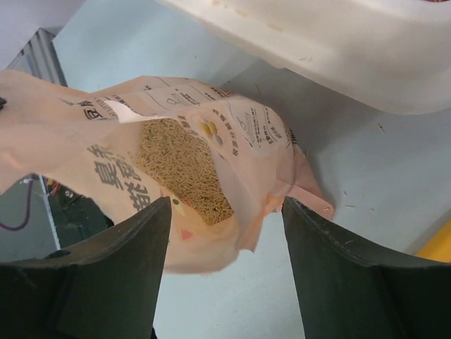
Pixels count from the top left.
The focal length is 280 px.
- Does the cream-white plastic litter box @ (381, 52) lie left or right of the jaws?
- The answer is right.
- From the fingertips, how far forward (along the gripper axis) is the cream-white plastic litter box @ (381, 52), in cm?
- The cream-white plastic litter box @ (381, 52): 9.6 cm.
